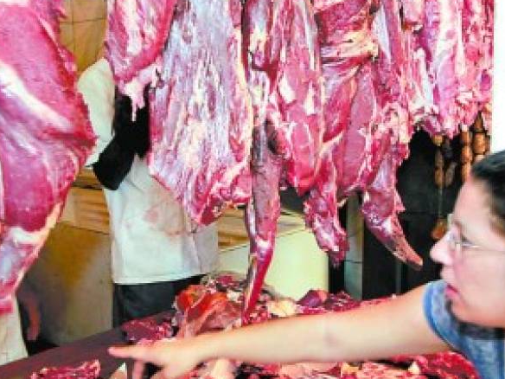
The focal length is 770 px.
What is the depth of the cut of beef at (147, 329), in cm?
314.6
